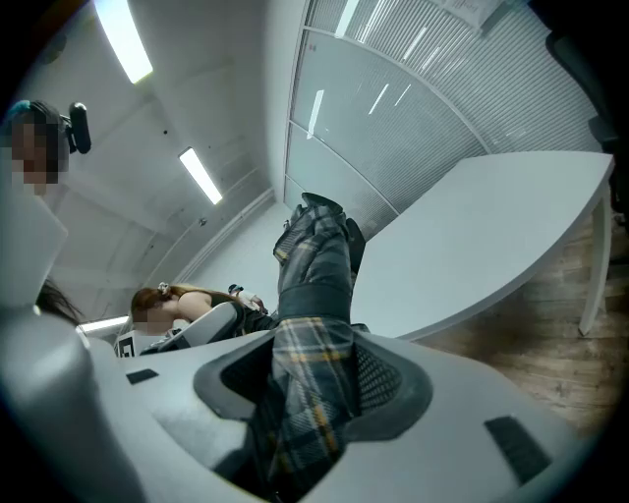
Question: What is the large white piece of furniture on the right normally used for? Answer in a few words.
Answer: Working or putting things on

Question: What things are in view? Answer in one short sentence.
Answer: There is a folded plaid umbrella, a white table, ceiling lights, glass panels, a wooden-look floor and some people.

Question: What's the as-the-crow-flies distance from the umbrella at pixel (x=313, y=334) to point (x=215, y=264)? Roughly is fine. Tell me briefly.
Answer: The umbrella at pixel (x=313, y=334) and point (x=215, y=264) are 12 feet apart.

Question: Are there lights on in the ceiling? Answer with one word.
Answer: Yes

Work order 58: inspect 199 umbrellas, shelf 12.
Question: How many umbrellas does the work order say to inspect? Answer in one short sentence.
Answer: The work order says to inspect 199 umbrellas.

